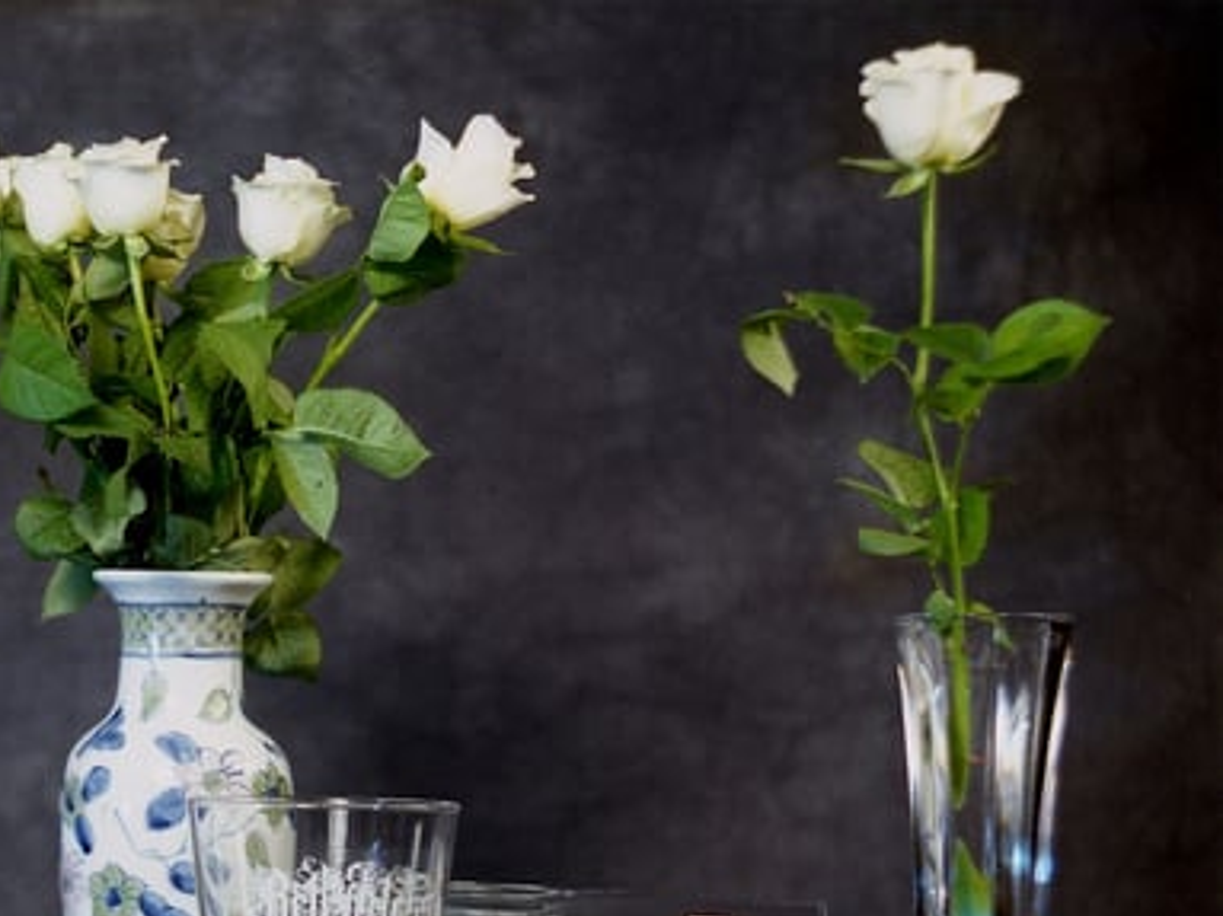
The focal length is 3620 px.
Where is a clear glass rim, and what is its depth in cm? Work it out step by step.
Pixel: (336, 802)
Endpoints: (186, 796), (461, 805)
Size in pixels = √((461 - 186)² + (805 - 796)²) = 275 px
Real size ≈ 8.8 cm
Distance = focal length · real size / size in pixels = 3620 · 8.8 / 275 = 115.8 cm
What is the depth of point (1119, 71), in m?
1.627
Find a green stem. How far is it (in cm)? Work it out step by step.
Pixel: (943, 505)
Endpoints: (930, 173), (962, 799)
Size in pixels = √((962 - 930)² + (799 - 173)²) = 627 px
Real size ≈ 20.1 cm
Distance = focal length · real size / size in pixels = 3620 · 20.1 / 627 = 116.0 cm
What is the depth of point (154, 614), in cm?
127.9
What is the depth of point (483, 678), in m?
1.616
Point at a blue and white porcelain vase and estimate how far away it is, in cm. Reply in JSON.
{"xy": [151, 815], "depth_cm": 125.5}
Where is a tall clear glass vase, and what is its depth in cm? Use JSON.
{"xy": [981, 876], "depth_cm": 116.2}
